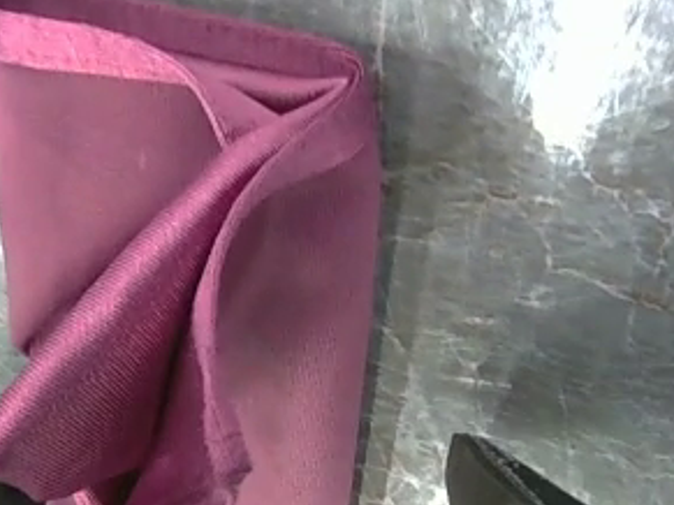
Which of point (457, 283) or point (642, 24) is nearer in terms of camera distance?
point (642, 24)

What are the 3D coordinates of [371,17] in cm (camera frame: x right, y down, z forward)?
(0.5, -3.7, 14.7)

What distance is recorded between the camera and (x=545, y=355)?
5.79 inches

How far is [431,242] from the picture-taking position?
153mm

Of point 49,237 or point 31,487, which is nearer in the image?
point 31,487

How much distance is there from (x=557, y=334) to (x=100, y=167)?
81mm

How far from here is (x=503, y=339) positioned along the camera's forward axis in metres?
0.150

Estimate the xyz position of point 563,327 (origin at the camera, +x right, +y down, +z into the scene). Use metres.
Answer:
(0.035, 0.012, 0.144)

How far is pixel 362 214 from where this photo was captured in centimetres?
14.5

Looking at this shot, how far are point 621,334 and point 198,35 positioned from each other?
0.268ft

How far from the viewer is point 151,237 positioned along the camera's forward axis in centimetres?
13.4

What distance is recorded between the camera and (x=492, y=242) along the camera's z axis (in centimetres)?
14.6

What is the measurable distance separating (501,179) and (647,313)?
0.096 feet

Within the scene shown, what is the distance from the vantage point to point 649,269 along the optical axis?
13.4 centimetres

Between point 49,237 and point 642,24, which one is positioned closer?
point 642,24

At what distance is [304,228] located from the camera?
13.8 centimetres

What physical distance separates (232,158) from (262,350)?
0.106ft

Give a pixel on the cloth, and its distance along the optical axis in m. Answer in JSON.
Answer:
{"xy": [262, 304], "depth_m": 0.140}
